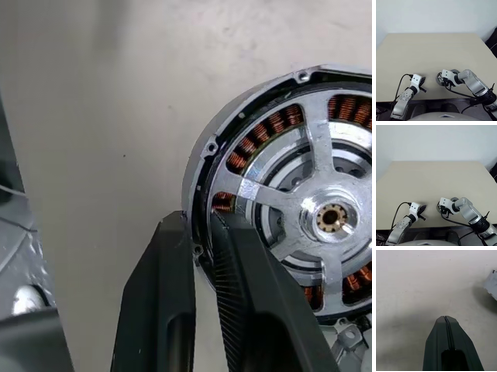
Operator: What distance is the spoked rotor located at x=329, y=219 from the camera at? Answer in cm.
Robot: It's roughly 9.4 centimetres from the lens.
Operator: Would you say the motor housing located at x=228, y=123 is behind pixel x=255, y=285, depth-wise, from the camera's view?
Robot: yes
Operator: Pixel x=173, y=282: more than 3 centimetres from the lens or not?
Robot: yes
